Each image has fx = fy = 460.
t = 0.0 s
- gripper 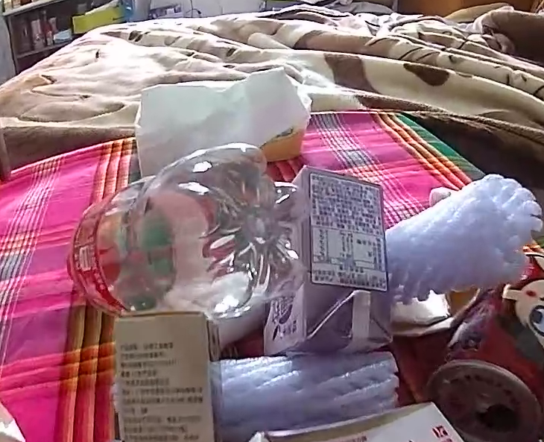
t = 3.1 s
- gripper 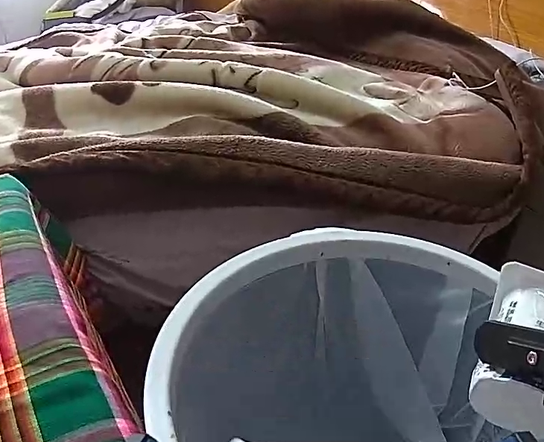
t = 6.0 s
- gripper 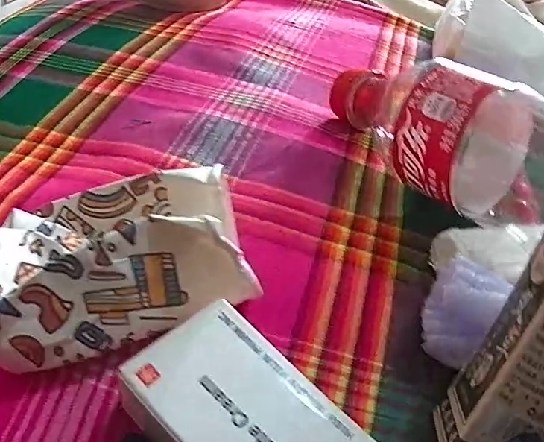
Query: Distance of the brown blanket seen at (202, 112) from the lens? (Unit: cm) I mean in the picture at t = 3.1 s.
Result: 64 centimeters
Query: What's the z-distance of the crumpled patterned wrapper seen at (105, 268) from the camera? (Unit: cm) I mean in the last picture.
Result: 12 centimeters
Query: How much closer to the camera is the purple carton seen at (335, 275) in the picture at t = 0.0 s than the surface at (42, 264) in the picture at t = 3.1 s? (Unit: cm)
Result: 11 centimeters
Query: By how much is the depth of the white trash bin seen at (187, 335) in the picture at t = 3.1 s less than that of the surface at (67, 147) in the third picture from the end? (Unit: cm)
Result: 34 centimeters
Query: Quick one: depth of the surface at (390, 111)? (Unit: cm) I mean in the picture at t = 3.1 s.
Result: 74 centimeters
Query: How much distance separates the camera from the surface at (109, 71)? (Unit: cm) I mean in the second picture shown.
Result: 75 centimeters
